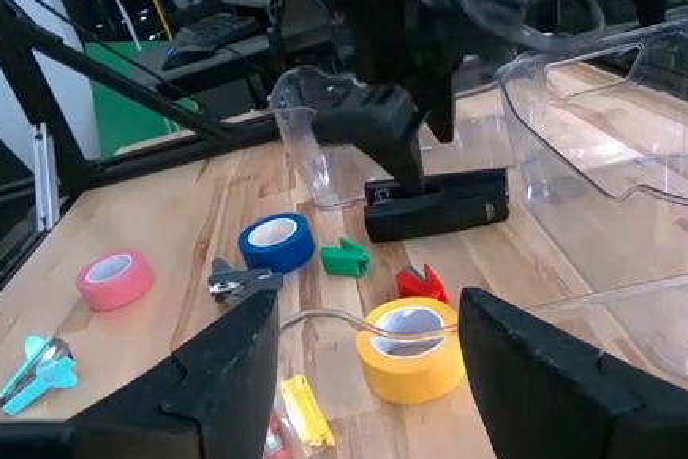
farther target (the pink tape roll at (116, 277), the teal staple remover at (45, 372)) = The pink tape roll.
the blue roll at (277, 241) z-depth = 43.4 centimetres.
the blue roll at (277, 241) real width = 5.8 centimetres.
